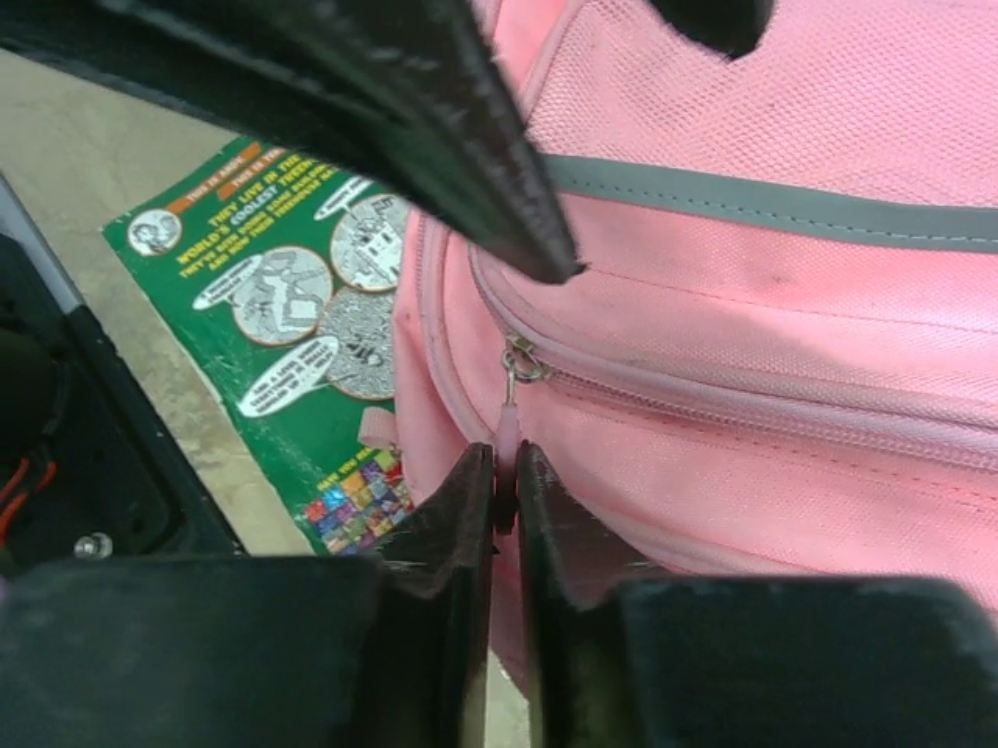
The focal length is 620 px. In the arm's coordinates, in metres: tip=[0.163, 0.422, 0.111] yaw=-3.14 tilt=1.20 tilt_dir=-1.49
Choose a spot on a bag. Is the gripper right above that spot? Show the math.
Bag: pixel (764, 398)
Going straight down, the gripper lands at: (505, 457)
Offset right in the image ≈ 0.062 m
Offset up in the image ≈ 0.012 m
Image right, in the arm's axes = (cos(yaw), sin(yaw)) = (cos(-3.14), sin(-3.14)) = (-1.000, -0.002)
Image up, in the arm's axes = (-sin(yaw), cos(yaw)) = (0.002, -1.000)
Move = offset right × image right + offset up × image up = 0.062 × (-1.000, -0.002) + 0.012 × (0.002, -1.000) = (-0.062, -0.012) m
Goal = tip + move = (0.163, 0.422) + (-0.062, -0.012) = (0.101, 0.410) m
Distance to move = √((-0.062)² + (-0.012)²) = 0.063 m
Lined up (within 0.02 m)? 0.063 ≥ 0.02, so no
